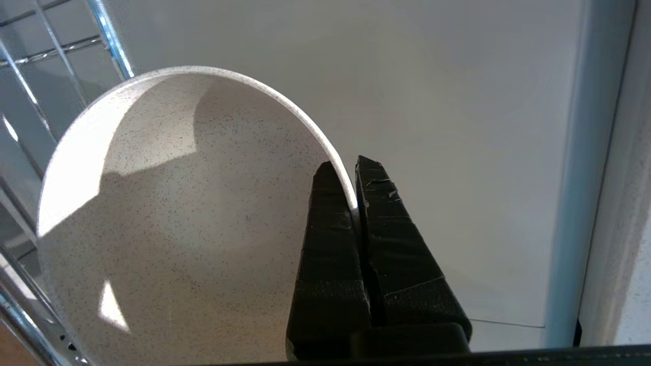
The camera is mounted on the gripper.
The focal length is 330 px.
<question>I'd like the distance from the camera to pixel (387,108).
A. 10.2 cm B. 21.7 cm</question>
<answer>B. 21.7 cm</answer>
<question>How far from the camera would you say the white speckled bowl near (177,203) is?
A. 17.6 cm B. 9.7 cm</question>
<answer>A. 17.6 cm</answer>
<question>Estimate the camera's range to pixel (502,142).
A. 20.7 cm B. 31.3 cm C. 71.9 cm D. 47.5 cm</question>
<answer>A. 20.7 cm</answer>
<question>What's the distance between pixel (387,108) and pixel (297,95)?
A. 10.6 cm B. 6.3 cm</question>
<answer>B. 6.3 cm</answer>
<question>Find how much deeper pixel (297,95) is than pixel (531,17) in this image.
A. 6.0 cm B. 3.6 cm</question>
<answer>A. 6.0 cm</answer>
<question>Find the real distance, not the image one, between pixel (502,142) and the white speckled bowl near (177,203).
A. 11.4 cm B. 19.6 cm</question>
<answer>B. 19.6 cm</answer>
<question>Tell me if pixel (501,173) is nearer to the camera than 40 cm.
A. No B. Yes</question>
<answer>B. Yes</answer>
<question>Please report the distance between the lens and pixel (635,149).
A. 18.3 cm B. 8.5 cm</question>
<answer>A. 18.3 cm</answer>
